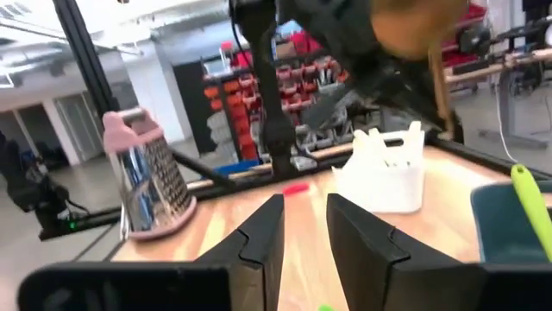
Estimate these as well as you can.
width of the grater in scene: 12 cm
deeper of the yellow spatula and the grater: The grater
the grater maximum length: 26 cm
